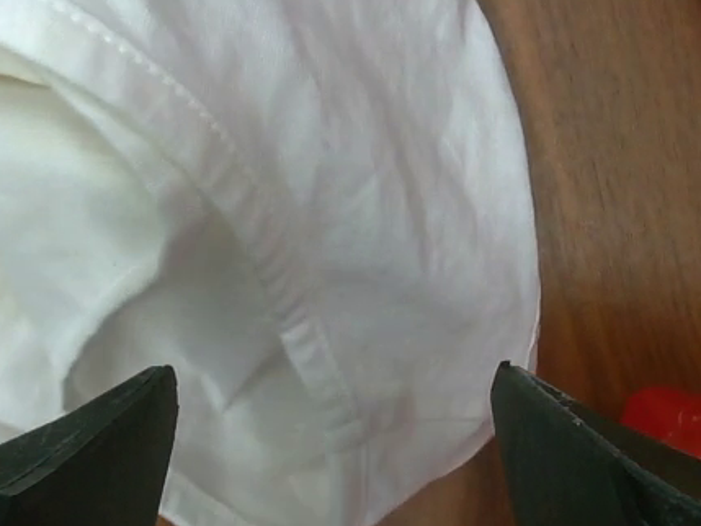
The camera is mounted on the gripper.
> Along the camera's viewing axis, how much farther is point (553, 219) than point (201, 482)? Reply in plain English.
Roughly 3.1 centimeters farther from the camera.
> which is deeper point (517, 327) or point (680, 513)
Reply in plain English.
Point (517, 327) is further away.
> How distant is point (688, 95) from point (553, 219)? Reply in plain English.
Around 5.0 centimeters.
> How far is point (530, 180) to point (419, 20)? Reply in plain English.
5.8 centimeters
> Compute the depth of point (688, 95) in camera coordinates. Reply in plain English.
Maybe 18.5 centimeters.
